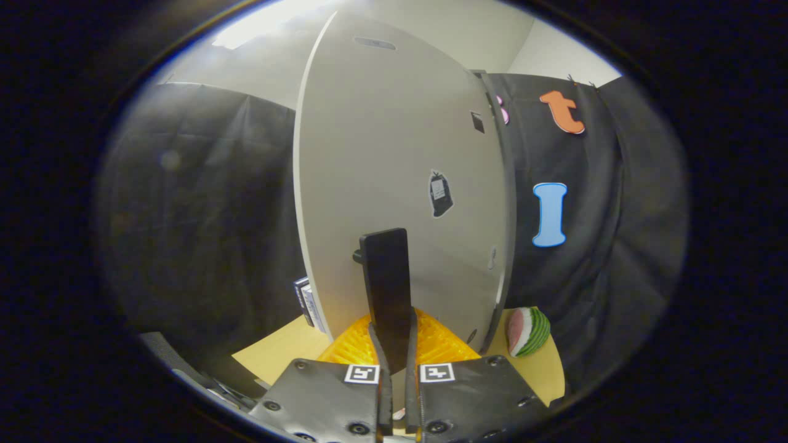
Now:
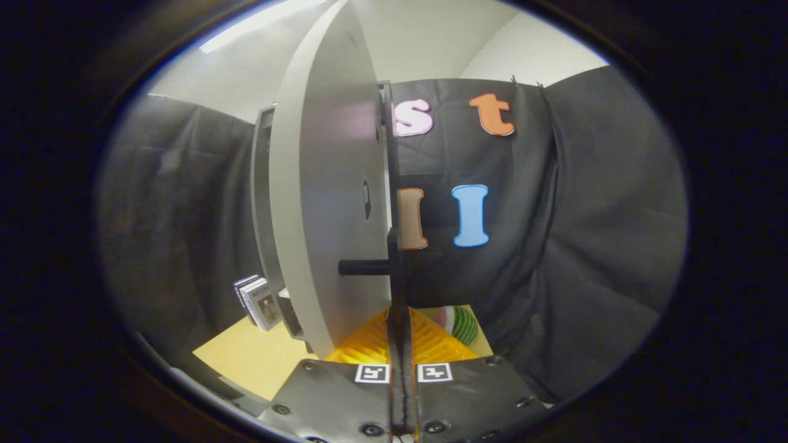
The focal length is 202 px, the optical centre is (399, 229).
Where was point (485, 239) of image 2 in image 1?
[562, 239]
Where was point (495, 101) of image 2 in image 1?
[562, 98]
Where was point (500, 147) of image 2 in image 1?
[574, 145]
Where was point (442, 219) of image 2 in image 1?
[523, 218]
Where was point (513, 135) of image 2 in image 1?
[584, 133]
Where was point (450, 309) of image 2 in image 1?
[526, 311]
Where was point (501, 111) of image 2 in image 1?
[569, 108]
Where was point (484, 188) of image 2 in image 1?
[563, 186]
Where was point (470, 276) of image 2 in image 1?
[544, 277]
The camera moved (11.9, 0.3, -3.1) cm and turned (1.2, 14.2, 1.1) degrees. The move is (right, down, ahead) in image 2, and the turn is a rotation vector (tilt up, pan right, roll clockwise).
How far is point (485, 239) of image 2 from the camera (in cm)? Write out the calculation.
In image 1: (562, 239)
Lens distortion: too large to triangulate
Estimated depth ~ 75.1 cm
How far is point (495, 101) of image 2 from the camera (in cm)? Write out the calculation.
In image 1: (562, 98)
Lens distortion: too large to triangulate
Estimated depth ~ 56.5 cm
